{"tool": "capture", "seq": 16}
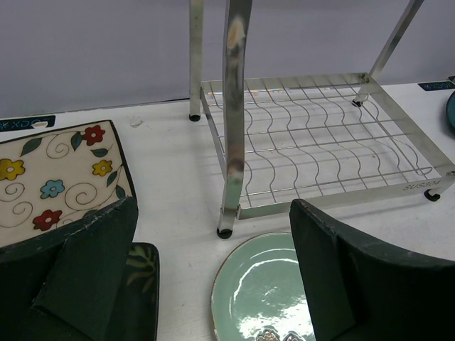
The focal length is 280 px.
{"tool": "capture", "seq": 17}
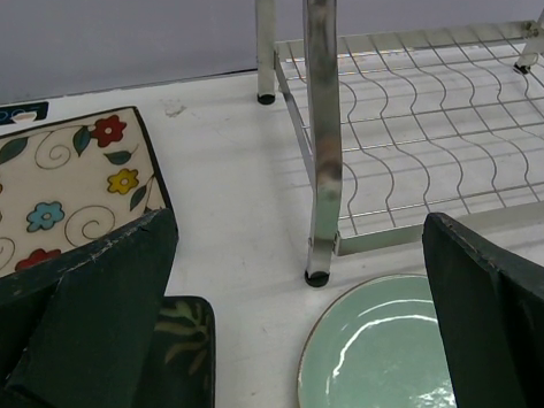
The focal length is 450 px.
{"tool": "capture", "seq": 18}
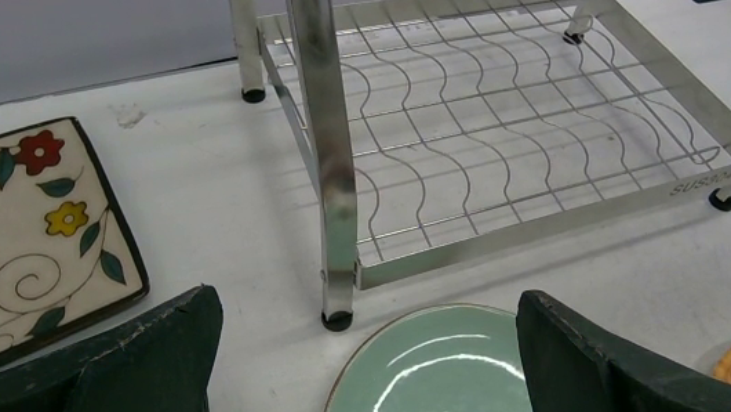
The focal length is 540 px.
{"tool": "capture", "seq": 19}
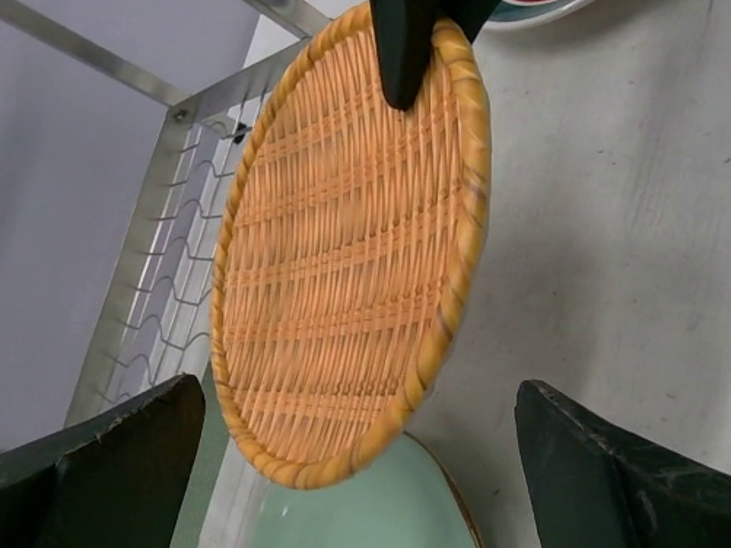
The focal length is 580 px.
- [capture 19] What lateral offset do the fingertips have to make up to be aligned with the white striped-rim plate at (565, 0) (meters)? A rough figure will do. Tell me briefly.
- Around 0.10 meters to the right.
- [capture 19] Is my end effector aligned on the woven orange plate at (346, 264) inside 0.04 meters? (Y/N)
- Y.
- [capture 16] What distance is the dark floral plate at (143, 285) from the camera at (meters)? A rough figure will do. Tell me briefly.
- 0.34 meters from the camera.
